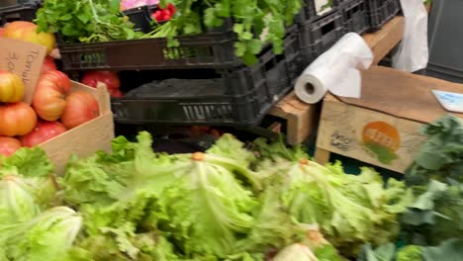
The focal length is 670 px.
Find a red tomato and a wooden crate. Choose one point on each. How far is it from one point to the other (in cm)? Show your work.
Red tomato: at (51, 95), depth ≈ 151.5 cm
Wooden crate: at (83, 132), depth ≈ 150.9 cm
Difference across the image ≈ 11.2 cm
Depth difference = 151.5 - 150.9 = 0.6 cm
Distance = sqrt(difference across the image^2 + depth difference^2) = sqrt(11.2^2 + 0.6^2) = 11.2 cm
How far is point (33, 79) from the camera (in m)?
1.520
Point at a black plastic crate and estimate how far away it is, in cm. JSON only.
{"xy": [215, 93], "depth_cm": 148.1}
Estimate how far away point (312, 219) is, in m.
1.173
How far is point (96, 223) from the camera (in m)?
1.132
